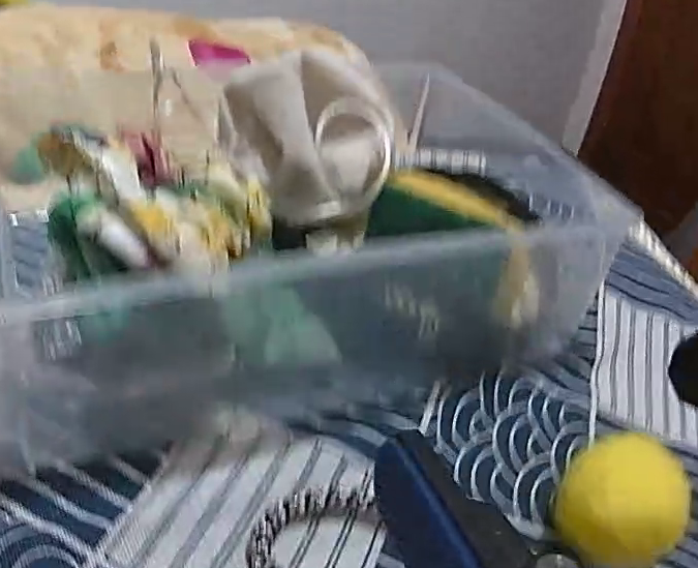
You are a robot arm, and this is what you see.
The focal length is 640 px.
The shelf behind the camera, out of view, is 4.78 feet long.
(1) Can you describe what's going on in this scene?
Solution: A clear plastic bin holding bunched-up fabric items sits on a blue and white patterned cloth. A ball, a coiled ring and a dark blue object are in front of it, and the picture is somewhat blurry.
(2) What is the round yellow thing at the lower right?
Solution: It is a plain yellow ball.
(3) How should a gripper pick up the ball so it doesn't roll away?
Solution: Close evenly on both sides, around its middle.
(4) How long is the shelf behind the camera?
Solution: 4.78 feet
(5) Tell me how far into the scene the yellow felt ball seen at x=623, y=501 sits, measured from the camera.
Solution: 7.1 inches from the camera.
